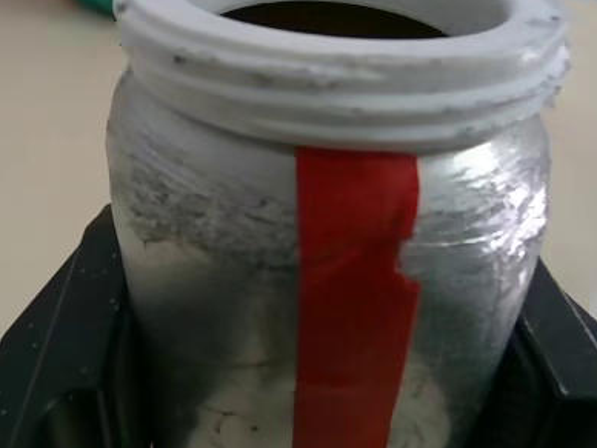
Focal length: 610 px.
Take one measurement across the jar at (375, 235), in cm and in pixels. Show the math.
True size ≈ 4.2 cm
Edges: (119, 235), (542, 235)
Size in the image = 542 − 119 = 423 px
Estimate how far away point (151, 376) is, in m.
0.068
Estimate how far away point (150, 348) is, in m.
0.066
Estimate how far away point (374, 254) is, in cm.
5.4
